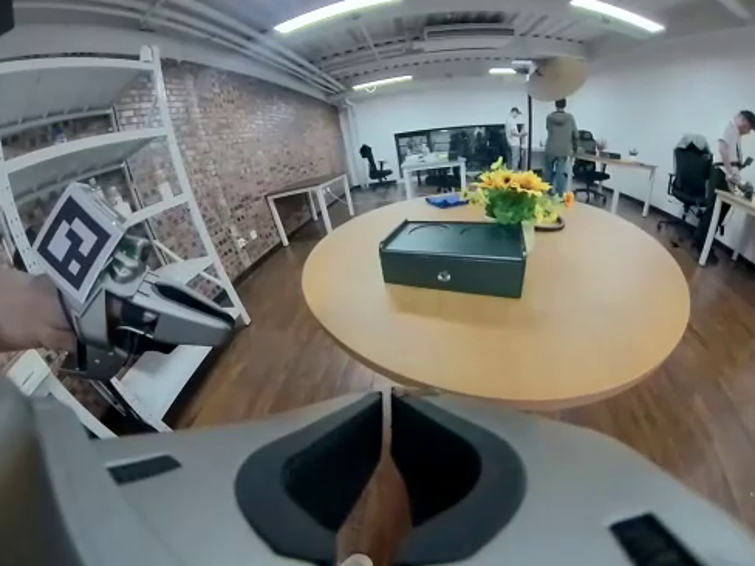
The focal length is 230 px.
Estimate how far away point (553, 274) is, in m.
0.36
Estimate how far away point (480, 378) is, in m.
0.23
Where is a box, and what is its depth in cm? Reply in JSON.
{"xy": [444, 255], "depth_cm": 35.3}
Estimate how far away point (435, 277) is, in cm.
37.7
